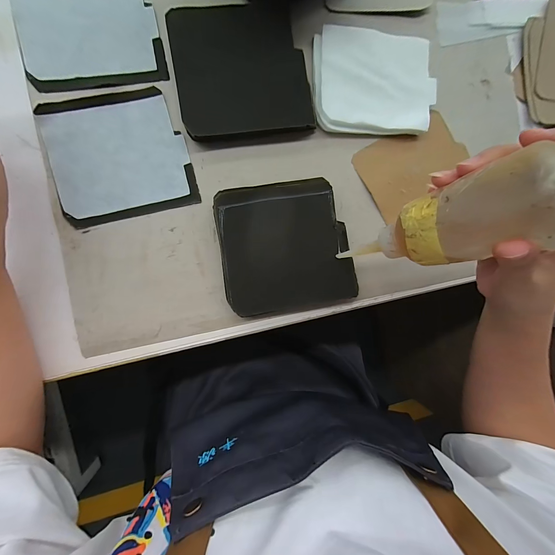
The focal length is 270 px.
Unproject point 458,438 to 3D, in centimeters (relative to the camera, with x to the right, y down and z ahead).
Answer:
(20.7, 18.4, 31.3)

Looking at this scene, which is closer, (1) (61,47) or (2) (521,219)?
(2) (521,219)

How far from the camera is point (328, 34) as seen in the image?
29.9cm

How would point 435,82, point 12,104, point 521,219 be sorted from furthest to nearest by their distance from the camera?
point 435,82
point 12,104
point 521,219

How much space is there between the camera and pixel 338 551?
0.615ft

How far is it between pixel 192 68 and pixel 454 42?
30.8cm

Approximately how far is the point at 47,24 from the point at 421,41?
0.40 m

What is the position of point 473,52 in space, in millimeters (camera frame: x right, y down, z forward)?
(237, -272, 329)

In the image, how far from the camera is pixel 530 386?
0.26 meters

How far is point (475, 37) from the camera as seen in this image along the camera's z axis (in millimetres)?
330

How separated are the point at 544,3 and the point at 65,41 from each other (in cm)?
54.9

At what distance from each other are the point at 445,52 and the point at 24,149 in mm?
474

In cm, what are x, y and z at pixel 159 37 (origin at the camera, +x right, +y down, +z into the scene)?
(-12.5, -25.4, 28.9)

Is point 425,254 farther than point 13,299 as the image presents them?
No

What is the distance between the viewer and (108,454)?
94.5 centimetres

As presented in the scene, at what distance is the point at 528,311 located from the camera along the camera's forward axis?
0.715ft

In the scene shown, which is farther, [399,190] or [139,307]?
[399,190]

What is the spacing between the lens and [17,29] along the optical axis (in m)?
0.28

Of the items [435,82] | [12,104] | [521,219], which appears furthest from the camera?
[435,82]

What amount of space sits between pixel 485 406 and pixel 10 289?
48.7 centimetres

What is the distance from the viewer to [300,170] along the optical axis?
0.31 meters

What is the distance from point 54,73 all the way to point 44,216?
0.479ft

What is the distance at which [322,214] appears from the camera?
29.5 cm
